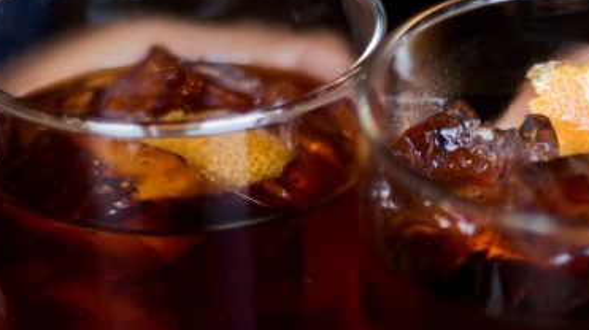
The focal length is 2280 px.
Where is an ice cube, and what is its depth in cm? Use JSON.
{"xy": [177, 89], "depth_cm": 44.5}
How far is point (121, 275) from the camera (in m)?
0.404
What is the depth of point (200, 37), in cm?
48.4
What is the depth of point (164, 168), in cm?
40.1
